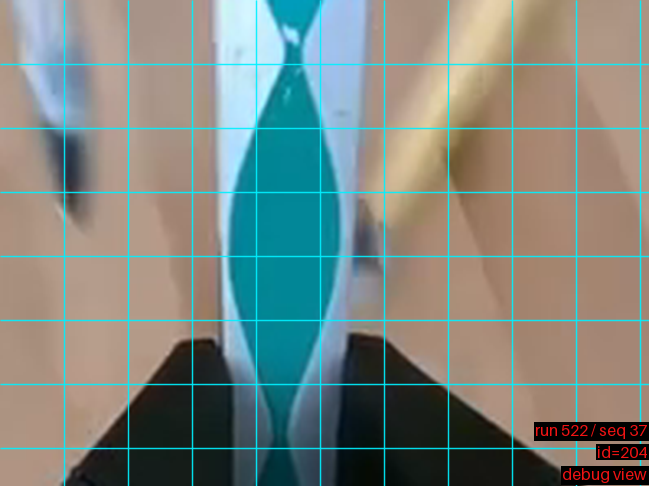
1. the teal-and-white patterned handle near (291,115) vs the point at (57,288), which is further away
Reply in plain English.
Of the two, the teal-and-white patterned handle near (291,115) and the point at (57,288), the farther is the point at (57,288).
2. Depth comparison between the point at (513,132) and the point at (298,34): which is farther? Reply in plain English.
In terms of distance to the camera, between the point at (513,132) and the point at (298,34) the larger belongs to the point at (513,132).
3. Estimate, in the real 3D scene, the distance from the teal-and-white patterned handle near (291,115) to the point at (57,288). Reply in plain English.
The teal-and-white patterned handle near (291,115) and the point at (57,288) are 286 millimetres apart.
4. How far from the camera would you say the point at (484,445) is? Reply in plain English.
The point at (484,445) has a depth from the camera of 83 millimetres.
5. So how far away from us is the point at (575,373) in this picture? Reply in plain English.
The point at (575,373) lies at roughly 317 millimetres from the camera.
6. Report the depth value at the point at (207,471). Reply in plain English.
The camera is separated from the point at (207,471) by 76 millimetres.
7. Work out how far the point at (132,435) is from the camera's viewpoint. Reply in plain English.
The range from the camera to the point at (132,435) is 81 millimetres.
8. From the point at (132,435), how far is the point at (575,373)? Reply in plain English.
The point at (132,435) and the point at (575,373) are 252 millimetres apart.
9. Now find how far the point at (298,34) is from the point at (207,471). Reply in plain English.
As the crow flies, the point at (207,471) to the point at (298,34) is 37 millimetres.
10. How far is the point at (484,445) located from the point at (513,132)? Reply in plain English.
The distance from the point at (484,445) to the point at (513,132) is 270 millimetres.
